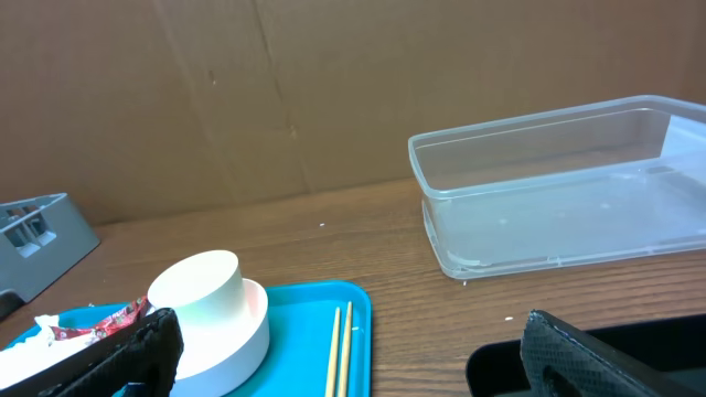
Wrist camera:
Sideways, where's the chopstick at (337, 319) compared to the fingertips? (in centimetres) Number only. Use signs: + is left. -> +1.4
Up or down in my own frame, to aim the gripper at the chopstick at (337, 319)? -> down
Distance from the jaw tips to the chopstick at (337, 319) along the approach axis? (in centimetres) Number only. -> 19.7
